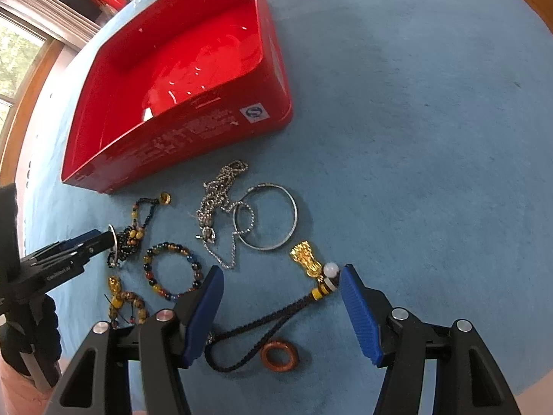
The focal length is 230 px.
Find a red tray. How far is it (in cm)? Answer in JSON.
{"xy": [191, 78], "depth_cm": 21.1}
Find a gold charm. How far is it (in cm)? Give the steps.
Position in the image: (301, 254)
Endpoints: (296, 245), (319, 278)
Size in the image = √((319 - 296)² + (278 - 245)²) = 40 px
Actual size ≈ 2.8 cm
Distance from the camera = focal length · actual size / size in the image = 230 · 2.8 / 40 = 16.1 cm
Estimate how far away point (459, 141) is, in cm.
13.5
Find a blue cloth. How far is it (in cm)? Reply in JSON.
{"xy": [430, 154], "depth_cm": 14.1}
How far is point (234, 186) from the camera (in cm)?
17.9
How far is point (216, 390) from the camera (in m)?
0.161
